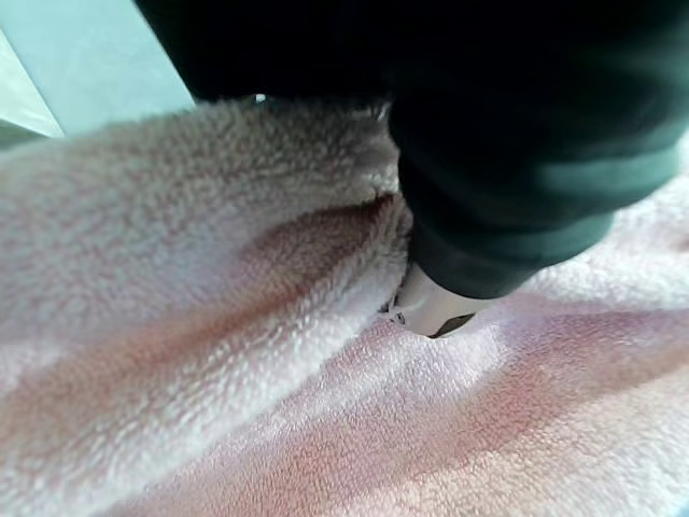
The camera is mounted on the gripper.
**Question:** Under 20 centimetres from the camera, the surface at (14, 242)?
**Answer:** Yes

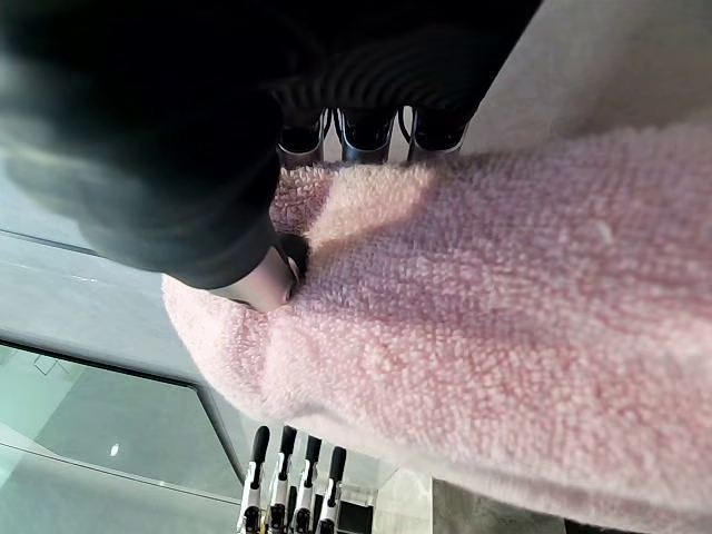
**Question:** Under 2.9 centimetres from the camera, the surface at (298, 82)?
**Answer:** No

